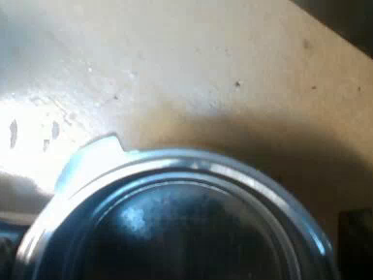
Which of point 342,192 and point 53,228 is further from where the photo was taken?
point 342,192

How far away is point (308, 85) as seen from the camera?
0.451ft

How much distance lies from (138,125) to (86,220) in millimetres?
35

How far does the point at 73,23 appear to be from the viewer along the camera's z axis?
0.143m

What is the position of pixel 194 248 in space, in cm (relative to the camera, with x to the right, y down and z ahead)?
(0.2, 2.4, 13.1)

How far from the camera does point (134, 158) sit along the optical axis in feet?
0.345

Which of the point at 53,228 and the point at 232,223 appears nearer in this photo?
the point at 53,228

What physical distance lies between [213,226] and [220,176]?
0.025 meters

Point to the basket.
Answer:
(182, 269)

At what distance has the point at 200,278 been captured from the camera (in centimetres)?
13.2

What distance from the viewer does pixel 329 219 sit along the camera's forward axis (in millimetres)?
140

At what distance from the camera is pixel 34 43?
0.473ft

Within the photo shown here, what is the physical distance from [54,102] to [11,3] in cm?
2.6

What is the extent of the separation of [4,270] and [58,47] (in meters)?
0.064

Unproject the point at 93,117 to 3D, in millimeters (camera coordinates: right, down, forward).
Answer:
(-23, -5, 144)

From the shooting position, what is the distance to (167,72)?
0.463 feet

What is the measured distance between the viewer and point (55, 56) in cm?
14.4

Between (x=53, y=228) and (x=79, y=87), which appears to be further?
(x=79, y=87)
